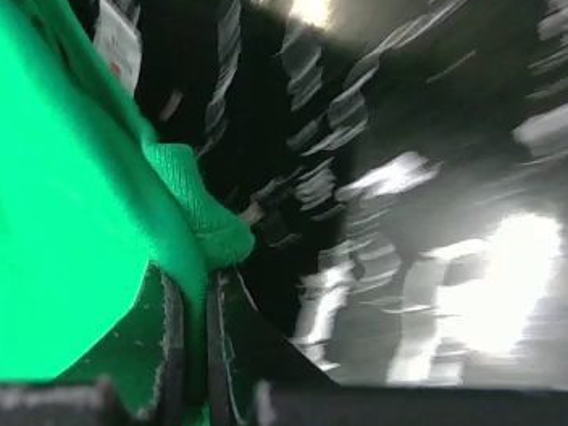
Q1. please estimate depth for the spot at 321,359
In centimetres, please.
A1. 24.1 centimetres

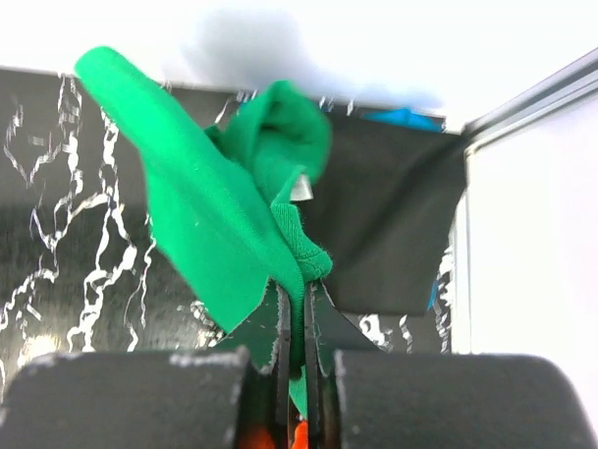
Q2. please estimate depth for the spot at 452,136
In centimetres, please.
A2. 39.2 centimetres

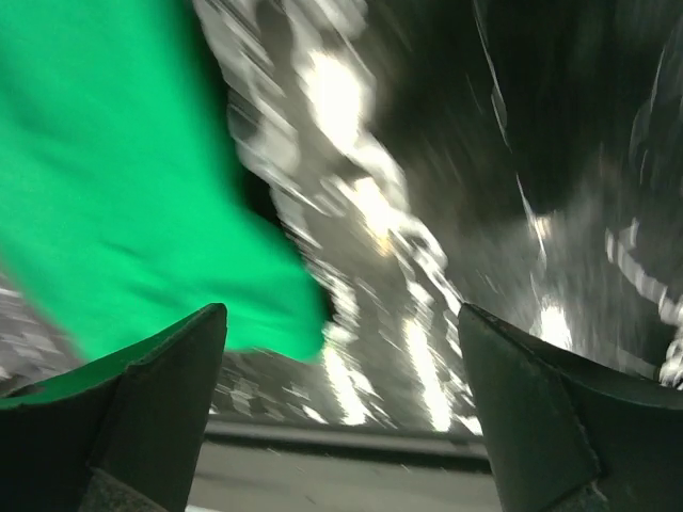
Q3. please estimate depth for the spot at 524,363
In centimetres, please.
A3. 9.6 centimetres

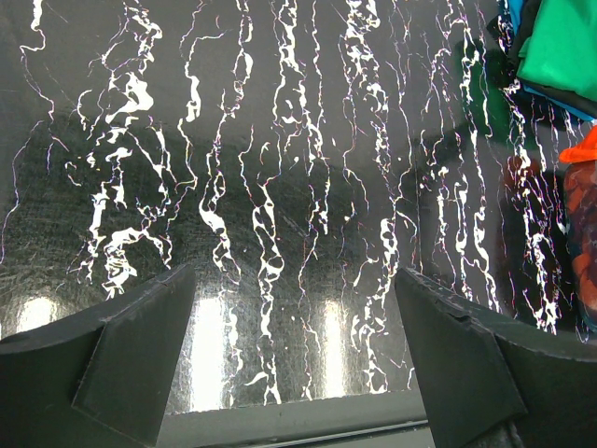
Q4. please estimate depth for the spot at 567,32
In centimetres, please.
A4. 60.6 centimetres

